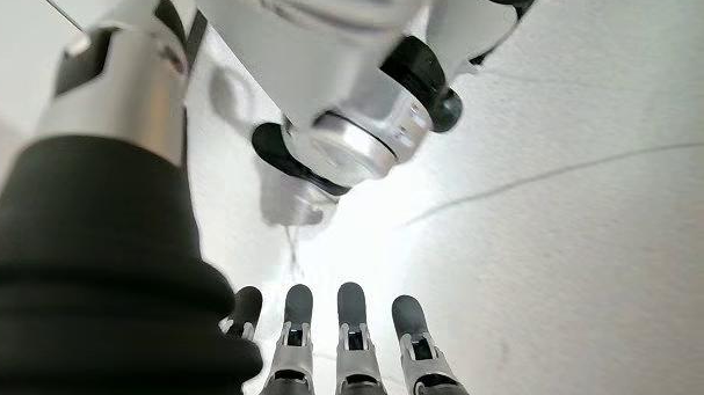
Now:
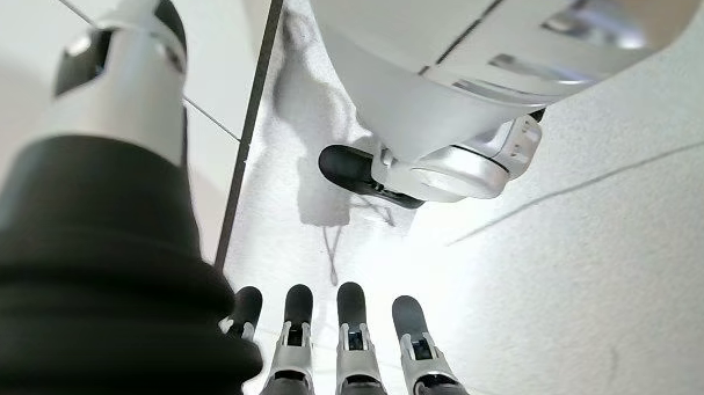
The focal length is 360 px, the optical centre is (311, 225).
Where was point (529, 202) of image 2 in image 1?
[446, 199]
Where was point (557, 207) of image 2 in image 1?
[470, 207]
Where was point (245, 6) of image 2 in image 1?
out of view
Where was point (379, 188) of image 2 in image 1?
[306, 170]
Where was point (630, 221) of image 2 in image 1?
[531, 226]
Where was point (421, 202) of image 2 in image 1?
[342, 188]
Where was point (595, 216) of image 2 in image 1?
[502, 218]
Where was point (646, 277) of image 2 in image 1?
[540, 279]
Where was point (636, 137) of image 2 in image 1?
[546, 149]
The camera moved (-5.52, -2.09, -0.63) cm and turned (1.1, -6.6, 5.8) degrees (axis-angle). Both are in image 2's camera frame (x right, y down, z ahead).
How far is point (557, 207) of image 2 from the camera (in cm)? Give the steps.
Match in image 1: (470, 207)
Lens distortion: too large to triangulate
Depth ≈ 56.2 cm
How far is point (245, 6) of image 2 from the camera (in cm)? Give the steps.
Match in image 1: out of view, so can't triangulate
Depth ≈ 48.4 cm
